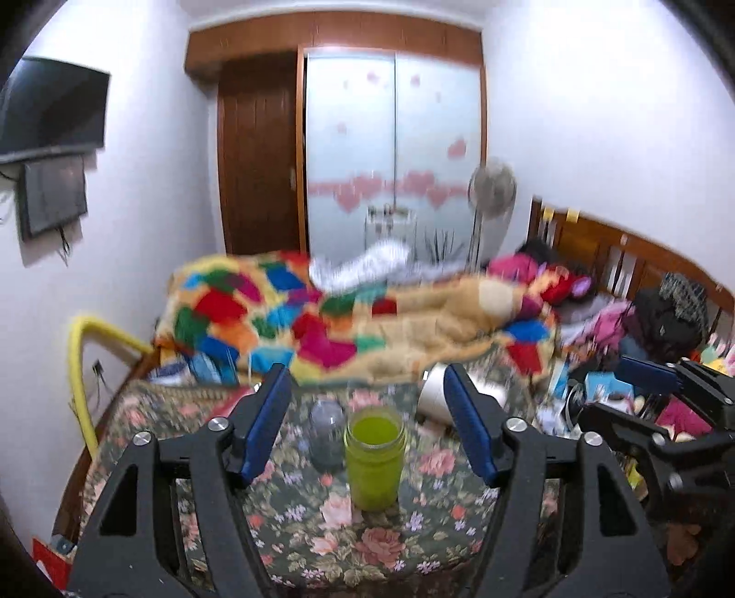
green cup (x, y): (375, 458)
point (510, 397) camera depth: 1.8 ft
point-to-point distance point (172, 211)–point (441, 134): 7.4 ft
